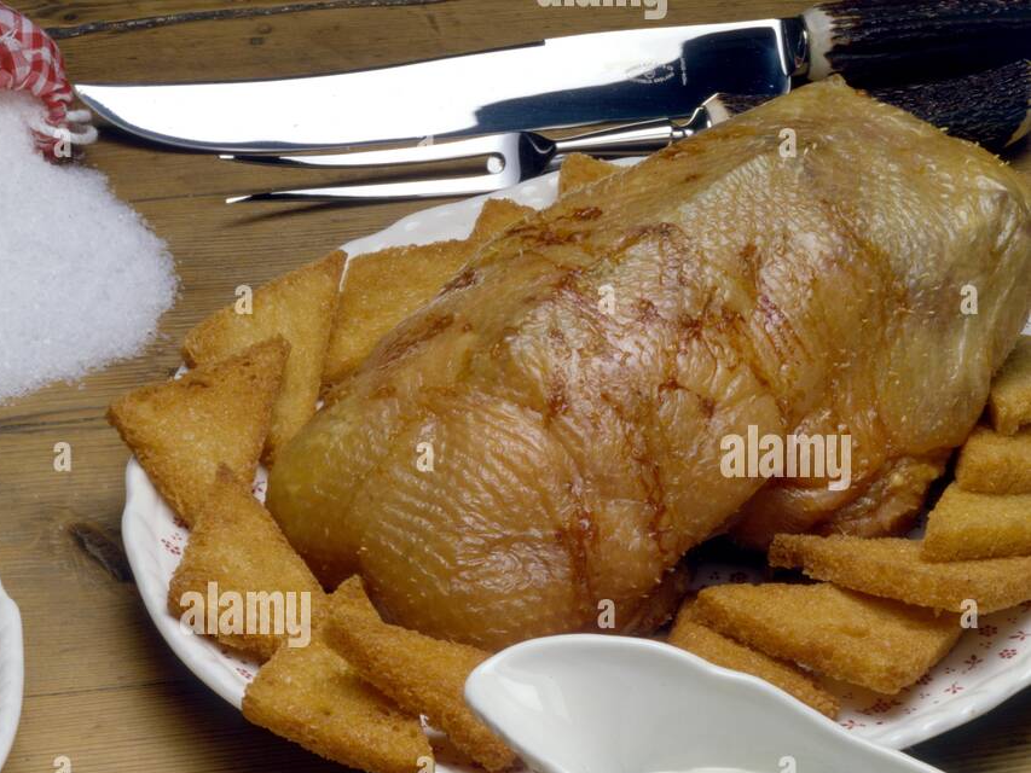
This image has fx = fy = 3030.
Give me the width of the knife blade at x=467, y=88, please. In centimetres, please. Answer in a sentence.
Edge to edge, the knife blade at x=467, y=88 spans 2.6 centimeters.

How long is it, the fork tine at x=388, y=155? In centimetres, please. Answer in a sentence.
Lengthwise, the fork tine at x=388, y=155 comes in at around 9.9 centimeters.

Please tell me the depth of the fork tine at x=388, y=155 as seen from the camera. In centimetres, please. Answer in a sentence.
Seen from the camera, the fork tine at x=388, y=155 lies at a depth of 104.3 centimeters.

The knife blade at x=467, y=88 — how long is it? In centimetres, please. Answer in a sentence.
Based on the photo, the length of the knife blade at x=467, y=88 is estimated at 24.4 centimeters.

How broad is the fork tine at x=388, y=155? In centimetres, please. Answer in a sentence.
To grasp the fork tine at x=388, y=155, the gripper must open about 0.5 centimeters.

